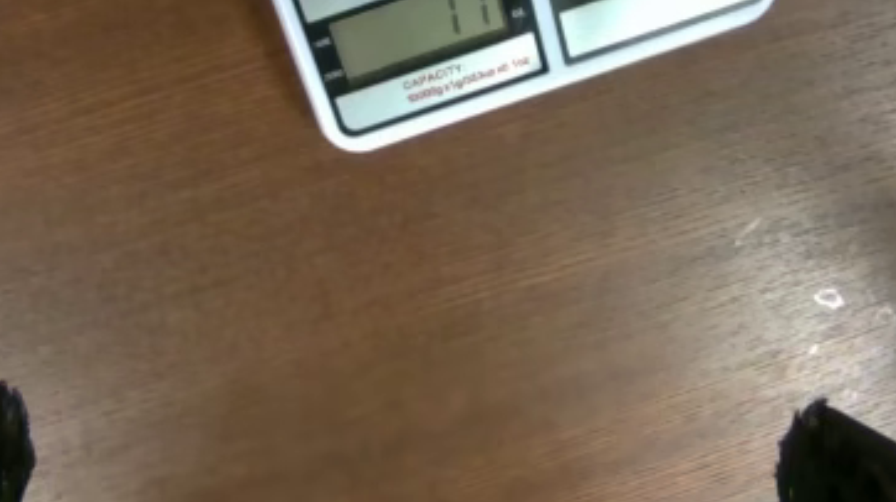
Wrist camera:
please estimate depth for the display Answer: 0.24 m
